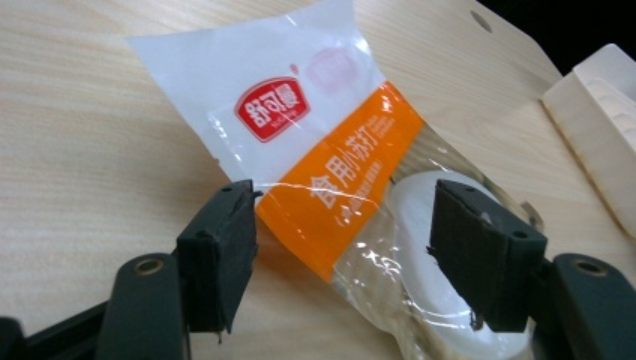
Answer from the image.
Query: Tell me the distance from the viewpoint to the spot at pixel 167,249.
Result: 4.5 inches.
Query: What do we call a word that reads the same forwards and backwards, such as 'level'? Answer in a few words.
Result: A palindrome
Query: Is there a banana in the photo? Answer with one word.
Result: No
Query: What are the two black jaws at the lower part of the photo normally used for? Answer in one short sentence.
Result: They are used to grip and hold objects.
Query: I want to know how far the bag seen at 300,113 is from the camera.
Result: 5.6 inches.
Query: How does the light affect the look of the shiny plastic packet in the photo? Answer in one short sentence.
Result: It makes bright, glossy reflections on the plastic.
